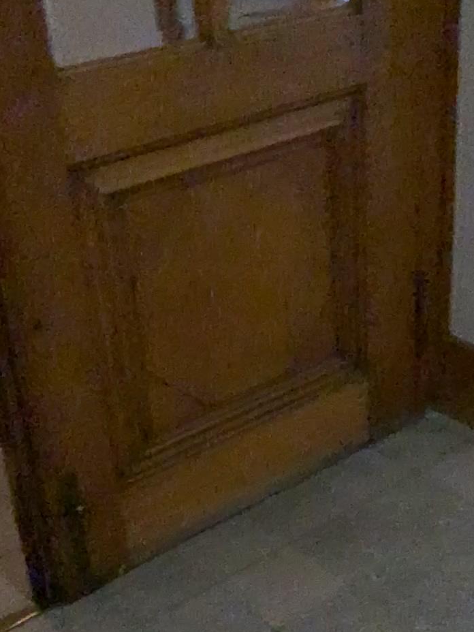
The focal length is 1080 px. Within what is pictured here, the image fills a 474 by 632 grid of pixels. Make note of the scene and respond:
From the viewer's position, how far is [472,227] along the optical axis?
8.48 ft

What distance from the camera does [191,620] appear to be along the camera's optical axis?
219 centimetres

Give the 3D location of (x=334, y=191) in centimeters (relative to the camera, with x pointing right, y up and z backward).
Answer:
(22, 28, -242)

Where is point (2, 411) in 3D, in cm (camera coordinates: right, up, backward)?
(-44, -18, -204)

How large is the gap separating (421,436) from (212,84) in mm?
1094

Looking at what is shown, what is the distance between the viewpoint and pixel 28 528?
220 centimetres

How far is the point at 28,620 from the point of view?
223cm

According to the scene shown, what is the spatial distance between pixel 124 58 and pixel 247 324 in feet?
2.10

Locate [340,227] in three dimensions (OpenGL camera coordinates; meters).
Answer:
(0.23, 0.20, -2.46)

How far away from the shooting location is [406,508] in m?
2.47

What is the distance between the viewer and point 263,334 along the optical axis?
2405 mm

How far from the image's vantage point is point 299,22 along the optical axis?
222 centimetres

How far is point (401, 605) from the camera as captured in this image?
2.17 m

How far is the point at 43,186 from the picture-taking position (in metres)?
1.96
